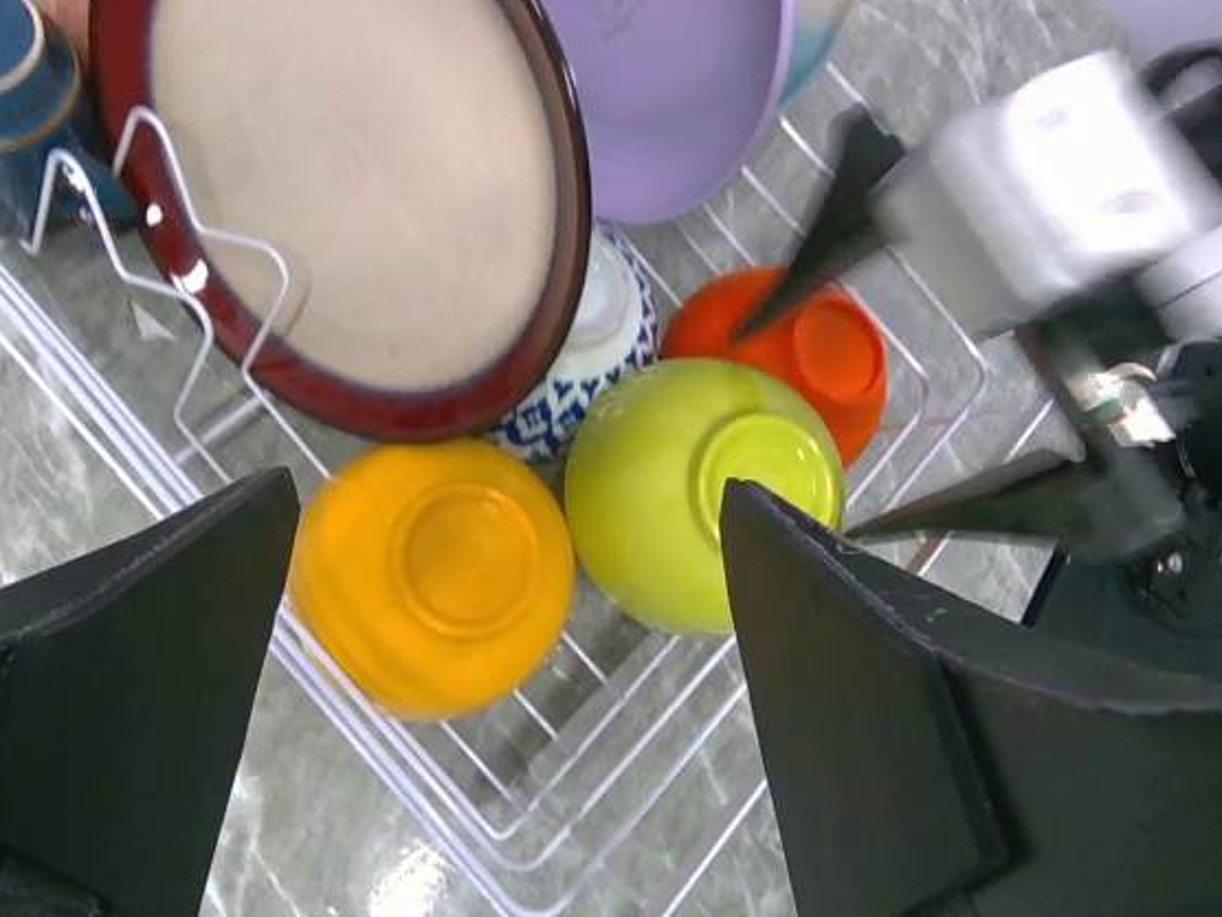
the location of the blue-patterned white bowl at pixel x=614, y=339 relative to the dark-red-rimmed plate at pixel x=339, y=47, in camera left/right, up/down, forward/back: 9.1 cm to the right, 8.5 cm down and 8.0 cm forward
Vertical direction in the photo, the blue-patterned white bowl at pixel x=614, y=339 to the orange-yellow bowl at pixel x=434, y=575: down.
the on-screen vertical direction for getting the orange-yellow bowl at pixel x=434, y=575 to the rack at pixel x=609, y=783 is down
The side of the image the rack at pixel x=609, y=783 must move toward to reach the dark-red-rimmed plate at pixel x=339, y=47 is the left.
